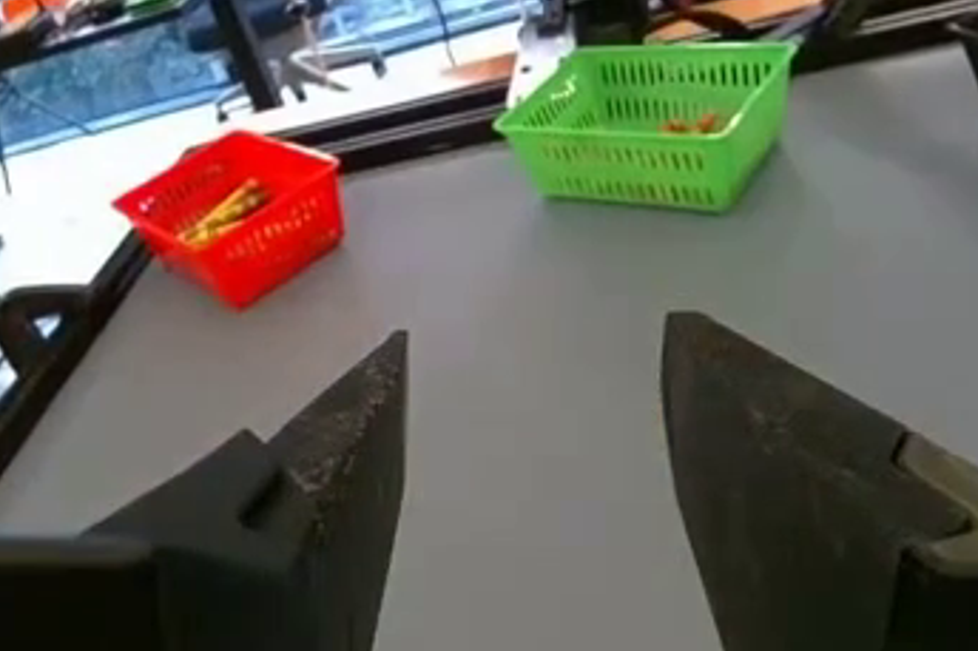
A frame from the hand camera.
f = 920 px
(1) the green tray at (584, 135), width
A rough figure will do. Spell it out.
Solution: seventeen centimetres
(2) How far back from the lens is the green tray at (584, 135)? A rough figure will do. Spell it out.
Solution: fifty-three centimetres
